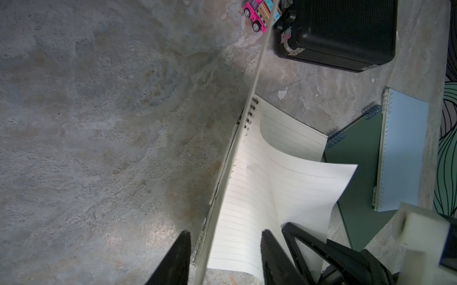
Estimate how far from the lens the pink toy car is. Give it in inches. Digits only.
8.9

Does the dark green notebook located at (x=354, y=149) appear on the left or right relative to the tool tip?
right

How far in the gripper's pointing direction does the dark green notebook lie beyond the fingertips? Give it in inches. Digits only.
9.3

Find the left/right offset of the pink toy car relative to the tips of the gripper. Give it in inches.
2.0 right

